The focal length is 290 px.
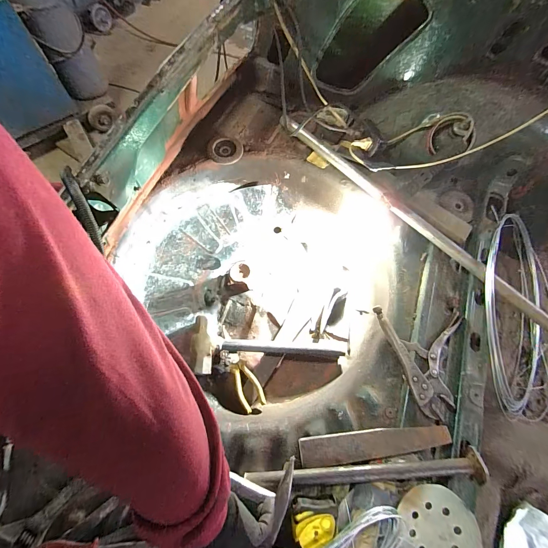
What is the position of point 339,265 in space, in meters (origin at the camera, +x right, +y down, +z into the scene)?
(0.177, -0.022, 0.783)

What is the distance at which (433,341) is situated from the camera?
580mm

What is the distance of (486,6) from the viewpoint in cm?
53.5

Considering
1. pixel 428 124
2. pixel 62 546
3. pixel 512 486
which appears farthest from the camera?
pixel 512 486

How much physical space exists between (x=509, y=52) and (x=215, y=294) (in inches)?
31.70

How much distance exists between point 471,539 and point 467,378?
0.241m

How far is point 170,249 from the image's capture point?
0.774 metres

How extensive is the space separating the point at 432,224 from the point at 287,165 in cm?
37.5

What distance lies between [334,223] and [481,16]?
1.605ft

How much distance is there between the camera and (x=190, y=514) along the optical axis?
0.278m

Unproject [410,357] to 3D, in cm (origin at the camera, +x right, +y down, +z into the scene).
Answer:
(25.2, 15.5, 54.0)

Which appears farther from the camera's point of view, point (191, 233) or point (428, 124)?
point (191, 233)

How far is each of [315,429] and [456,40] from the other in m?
0.813

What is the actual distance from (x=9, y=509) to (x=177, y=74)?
0.737 m

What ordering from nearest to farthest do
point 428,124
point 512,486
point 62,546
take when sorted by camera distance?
point 62,546, point 428,124, point 512,486

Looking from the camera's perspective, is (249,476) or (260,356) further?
(260,356)

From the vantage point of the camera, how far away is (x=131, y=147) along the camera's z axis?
1.471ft

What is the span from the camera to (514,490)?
2.384 feet

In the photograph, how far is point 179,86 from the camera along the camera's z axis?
1.645 feet

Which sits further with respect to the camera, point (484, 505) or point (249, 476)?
point (484, 505)

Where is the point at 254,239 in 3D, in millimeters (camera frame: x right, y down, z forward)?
(-53, -93, 785)

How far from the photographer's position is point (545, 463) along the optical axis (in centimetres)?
68.6

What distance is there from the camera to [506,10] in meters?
0.531
